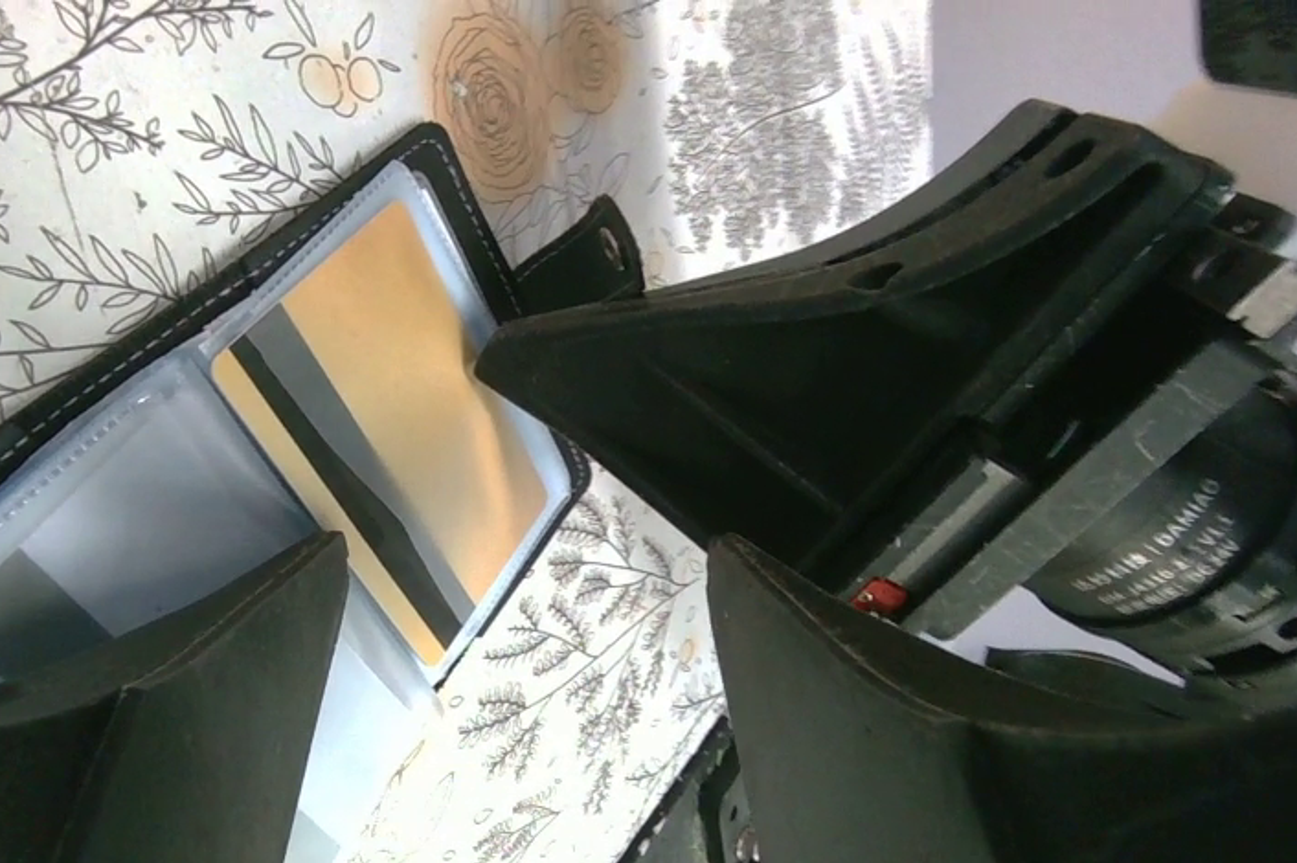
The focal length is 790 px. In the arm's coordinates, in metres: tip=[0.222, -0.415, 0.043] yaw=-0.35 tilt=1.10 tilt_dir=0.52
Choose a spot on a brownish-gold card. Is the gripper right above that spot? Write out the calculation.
Brownish-gold card: pixel (397, 395)
Going straight down, the gripper lands at: (422, 527)
Gap right in the image ≈ -0.006 m
Gap up in the image ≈ 0.028 m
Image right, in the arm's axes = (cos(yaw), sin(yaw)) = (cos(-0.35), sin(-0.35)) = (0.939, -0.343)
Image up, in the arm's axes = (-sin(yaw), cos(yaw)) = (0.343, 0.939)
Move = gap right × image right + gap up × image up = -0.006 × (0.939, -0.343) + 0.028 × (0.343, 0.939) = (0.004, 0.028) m
Target = tip + move = (0.222, -0.415) + (0.004, 0.028) = (0.226, -0.387) m
Length of the move = √(0.004² + 0.028²) = 0.028 m
Lined up (within 0.02 m)? 0.028 ≥ 0.02, so no
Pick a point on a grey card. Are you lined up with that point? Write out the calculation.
Grey card: pixel (15, 616)
Going straight down, the gripper lands at: (422, 527)
Gap right in the image ≈ -0.076 m
Gap up in the image ≈ 0.001 m
Image right, in the arm's axes = (cos(yaw), sin(yaw)) = (cos(-0.35), sin(-0.35)) = (0.939, -0.343)
Image up, in the arm's axes = (-sin(yaw), cos(yaw)) = (0.343, 0.939)
Move = gap right × image right + gap up × image up = -0.076 × (0.939, -0.343) + 0.001 × (0.343, 0.939) = (-0.071, 0.027) m
Target = tip + move = (0.222, -0.415) + (-0.071, 0.027) = (0.151, -0.388) m
Length of the move = √((-0.071)² + 0.027²) = 0.076 m
Lined up (within 0.02 m)? 0.076 ≥ 0.02, so no
